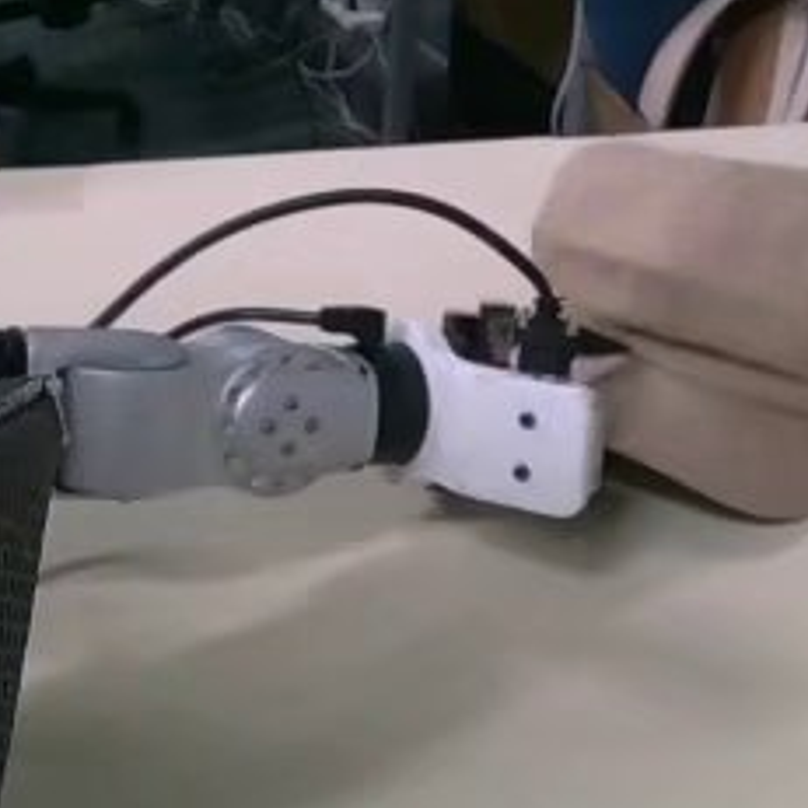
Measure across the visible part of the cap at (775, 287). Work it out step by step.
Physical size ~ 15.3 cm
Endpoints: (734, 508), (798, 167)
Apparent size = sqrt((798 - 734)**2 + (508 - 167)**2) = 347 px
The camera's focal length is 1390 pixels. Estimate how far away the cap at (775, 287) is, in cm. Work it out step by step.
Distance from the camera = focal length * physical size / apparent size = 1390 * 15.3 / 347 = 61.3 cm
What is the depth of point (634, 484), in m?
0.585
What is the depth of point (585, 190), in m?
0.599
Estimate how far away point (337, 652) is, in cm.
49.2
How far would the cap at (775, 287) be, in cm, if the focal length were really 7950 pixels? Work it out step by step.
Distance from the camera = focal length * physical size / apparent size = 7950 * 15.3 / 347 = 350.5 cm
